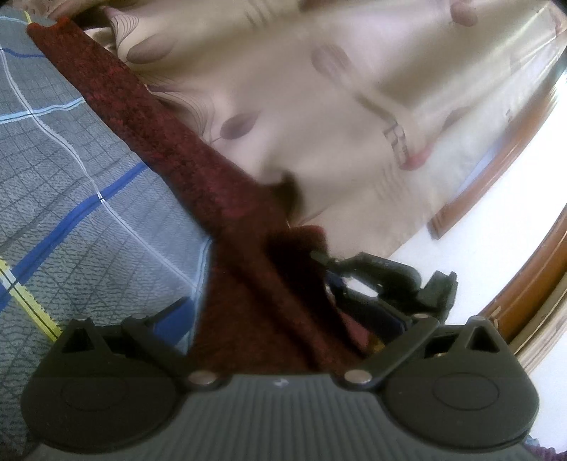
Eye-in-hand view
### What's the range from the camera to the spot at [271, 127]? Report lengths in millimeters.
about 486mm

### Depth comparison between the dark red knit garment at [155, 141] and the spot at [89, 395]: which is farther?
the dark red knit garment at [155, 141]

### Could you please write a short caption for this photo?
A gripper's view of dark red fabric draped across a striped grey surface beside pale spotted fabric.

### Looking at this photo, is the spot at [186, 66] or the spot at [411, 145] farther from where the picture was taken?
the spot at [411, 145]

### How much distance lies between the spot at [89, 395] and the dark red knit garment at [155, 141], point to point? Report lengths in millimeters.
about 277mm

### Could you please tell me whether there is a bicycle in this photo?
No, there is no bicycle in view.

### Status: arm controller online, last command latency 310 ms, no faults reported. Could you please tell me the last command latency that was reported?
310 ms

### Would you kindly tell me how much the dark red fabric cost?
I'm sorry, but the photo can't show what the fabric cost.

